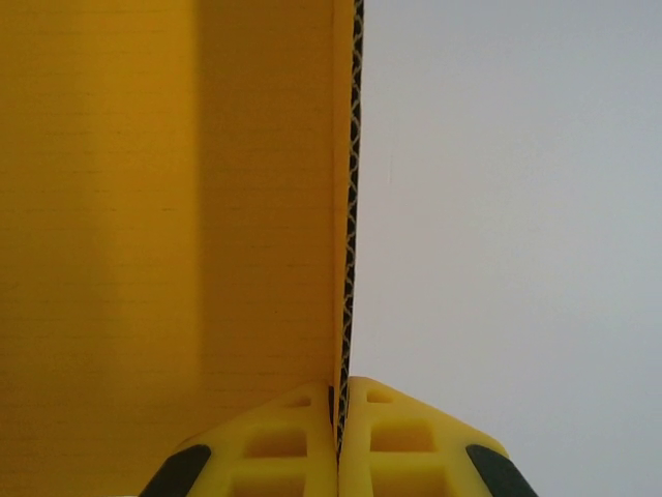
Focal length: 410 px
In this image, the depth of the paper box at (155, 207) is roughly 0.081m.
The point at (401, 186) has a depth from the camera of 0.343m.
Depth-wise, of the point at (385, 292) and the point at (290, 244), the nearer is the point at (290, 244).
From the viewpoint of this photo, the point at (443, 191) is 0.332m away.
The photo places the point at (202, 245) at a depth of 0.082m.
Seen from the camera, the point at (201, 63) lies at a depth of 0.077m.
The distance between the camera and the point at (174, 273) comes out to 0.083m.
